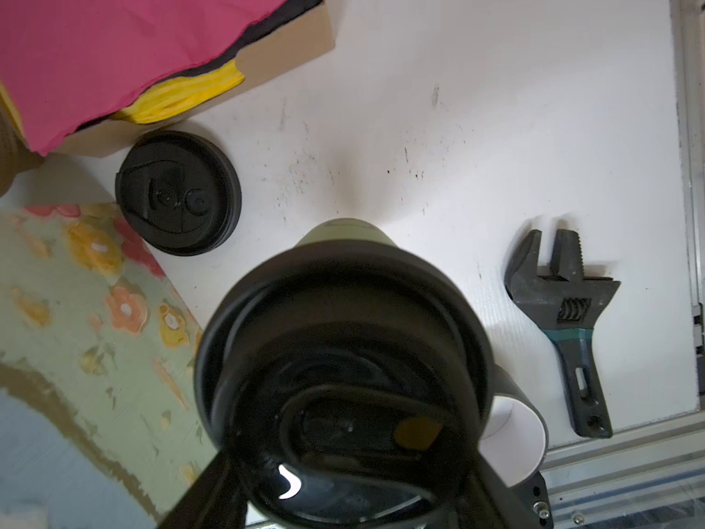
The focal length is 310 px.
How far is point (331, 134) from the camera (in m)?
0.242
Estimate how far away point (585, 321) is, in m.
0.256
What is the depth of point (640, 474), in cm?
30.3
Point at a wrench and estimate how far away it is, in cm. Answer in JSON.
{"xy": [568, 309], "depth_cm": 25.3}
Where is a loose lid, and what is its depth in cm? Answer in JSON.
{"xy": [179, 193], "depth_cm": 22.9}
